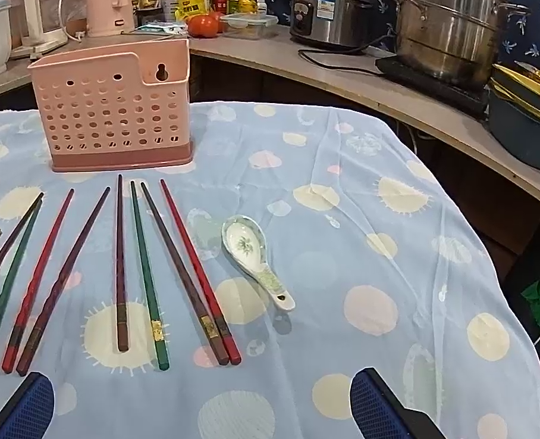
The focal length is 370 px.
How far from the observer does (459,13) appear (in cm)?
64.3

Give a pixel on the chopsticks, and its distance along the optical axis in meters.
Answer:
(120,266), 0.294 meters

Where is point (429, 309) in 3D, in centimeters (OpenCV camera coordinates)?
(13.9, 7.1, 29.1)

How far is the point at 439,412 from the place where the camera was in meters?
0.216

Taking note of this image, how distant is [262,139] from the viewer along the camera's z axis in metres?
0.507

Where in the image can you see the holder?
[113,108]

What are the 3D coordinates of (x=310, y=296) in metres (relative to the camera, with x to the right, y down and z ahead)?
(0.033, 0.061, 0.293)

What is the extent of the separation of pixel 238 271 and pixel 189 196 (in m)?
0.118

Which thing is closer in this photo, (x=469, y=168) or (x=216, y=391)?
(x=216, y=391)

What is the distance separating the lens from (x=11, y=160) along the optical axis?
0.438 m

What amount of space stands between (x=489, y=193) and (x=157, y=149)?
2.170ft

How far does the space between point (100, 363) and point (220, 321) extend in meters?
0.093

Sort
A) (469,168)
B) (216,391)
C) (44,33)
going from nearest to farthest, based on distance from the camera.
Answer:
1. (216,391)
2. (469,168)
3. (44,33)

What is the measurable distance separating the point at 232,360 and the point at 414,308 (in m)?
0.160

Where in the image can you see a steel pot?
[447,16]

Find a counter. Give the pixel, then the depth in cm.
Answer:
[410, 96], 74.7 cm

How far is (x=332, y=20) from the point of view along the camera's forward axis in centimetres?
95.2

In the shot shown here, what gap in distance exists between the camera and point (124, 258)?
0.306 metres

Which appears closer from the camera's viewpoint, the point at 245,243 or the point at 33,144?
the point at 245,243

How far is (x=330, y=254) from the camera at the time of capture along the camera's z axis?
33.3 cm

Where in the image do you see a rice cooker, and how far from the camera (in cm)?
(333, 9), 93.1 cm

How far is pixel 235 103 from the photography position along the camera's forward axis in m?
0.588
